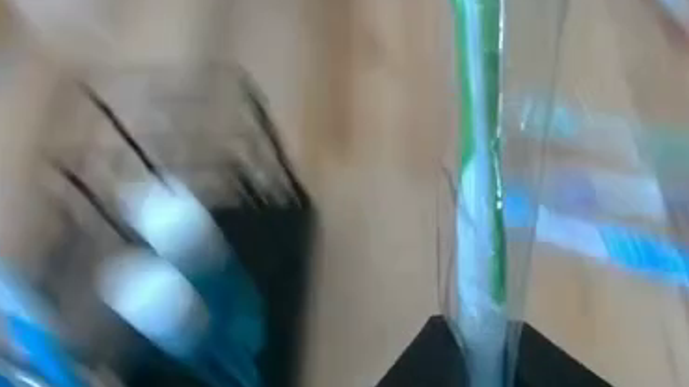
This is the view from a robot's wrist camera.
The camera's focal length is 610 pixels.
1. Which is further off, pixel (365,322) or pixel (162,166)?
Pixel (162,166).
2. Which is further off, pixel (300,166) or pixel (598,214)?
Pixel (300,166).
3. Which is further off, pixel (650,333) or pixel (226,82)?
Pixel (226,82).
